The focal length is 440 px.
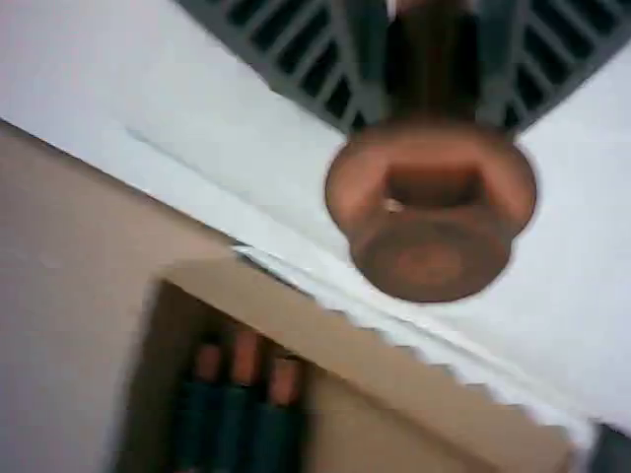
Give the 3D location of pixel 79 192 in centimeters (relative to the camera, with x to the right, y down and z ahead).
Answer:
(-15.4, -2.9, 29.2)

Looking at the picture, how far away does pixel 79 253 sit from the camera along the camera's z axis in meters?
0.289

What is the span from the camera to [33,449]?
0.875ft

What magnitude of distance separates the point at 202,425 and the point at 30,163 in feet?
0.661

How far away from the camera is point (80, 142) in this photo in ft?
0.953

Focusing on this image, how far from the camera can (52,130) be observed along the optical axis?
28.6cm

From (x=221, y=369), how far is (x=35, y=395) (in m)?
0.112

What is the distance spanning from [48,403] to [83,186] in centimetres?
13.7

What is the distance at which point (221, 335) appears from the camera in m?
0.312

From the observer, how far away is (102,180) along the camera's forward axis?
29.7cm

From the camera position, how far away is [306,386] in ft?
1.044

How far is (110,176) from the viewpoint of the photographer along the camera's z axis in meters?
0.298

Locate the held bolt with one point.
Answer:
(431, 202)

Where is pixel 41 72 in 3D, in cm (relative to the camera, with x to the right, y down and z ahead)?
(-17.6, -10.6, 28.7)
